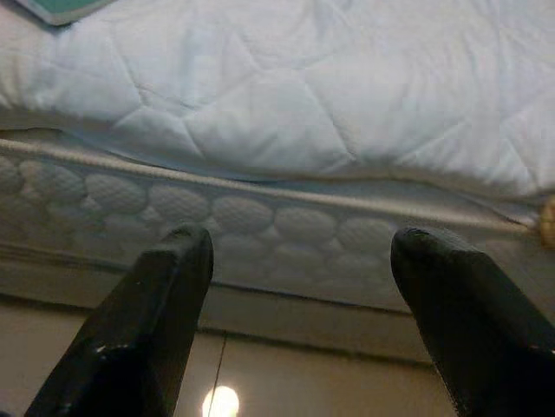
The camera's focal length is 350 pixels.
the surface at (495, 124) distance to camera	32.4 cm
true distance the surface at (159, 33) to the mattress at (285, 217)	22.6 cm
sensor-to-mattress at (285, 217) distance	38.5 cm
